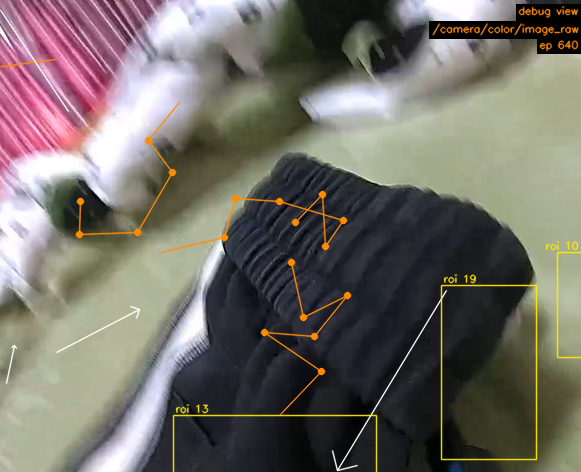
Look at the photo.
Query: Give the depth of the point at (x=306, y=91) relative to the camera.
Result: 538 millimeters
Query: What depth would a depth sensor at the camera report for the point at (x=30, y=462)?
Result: 358 millimeters
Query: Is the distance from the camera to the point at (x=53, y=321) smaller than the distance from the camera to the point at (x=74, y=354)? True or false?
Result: false
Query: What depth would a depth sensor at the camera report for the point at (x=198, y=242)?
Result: 477 millimeters
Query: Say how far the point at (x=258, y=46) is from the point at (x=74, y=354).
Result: 497 millimeters
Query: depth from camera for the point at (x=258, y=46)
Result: 492 millimeters
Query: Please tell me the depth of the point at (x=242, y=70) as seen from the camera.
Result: 537 millimeters
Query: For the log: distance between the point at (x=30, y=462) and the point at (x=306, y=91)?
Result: 626 millimeters
